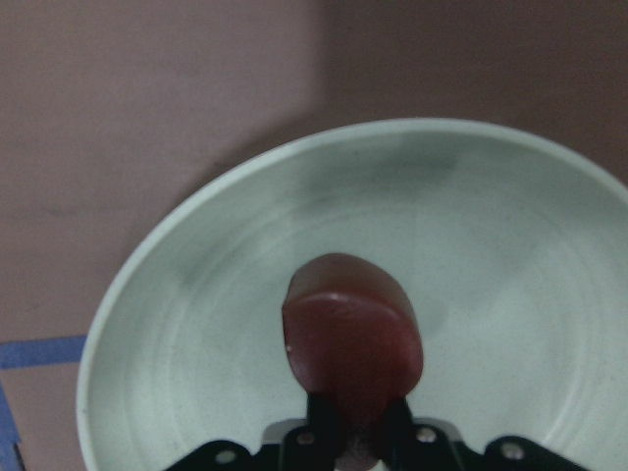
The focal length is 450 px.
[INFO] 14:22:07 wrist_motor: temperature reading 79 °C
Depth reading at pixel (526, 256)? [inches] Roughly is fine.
6 inches.
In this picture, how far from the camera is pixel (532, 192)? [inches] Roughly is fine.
5 inches.
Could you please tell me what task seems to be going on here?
The gripper seems to be picking up or placing a dark red object at a pale plate.
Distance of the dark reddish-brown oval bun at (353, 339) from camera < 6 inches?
Yes.
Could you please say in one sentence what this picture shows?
A black gripper is at a smooth, dark red, rounded object over a pale plate or shallow bowl on a brownish surface.
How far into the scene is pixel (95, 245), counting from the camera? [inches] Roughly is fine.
6 inches.
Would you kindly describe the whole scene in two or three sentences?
A pale, round plate or shallow bowl sits on a brownish surface, with strips of blue, tape-like material at the left edge. A smooth, dark red, rounded object is seen against the plate, with the black jaws of a gripper at its lower end. The picture is a little dim and blurry.
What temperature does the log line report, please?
79 °C
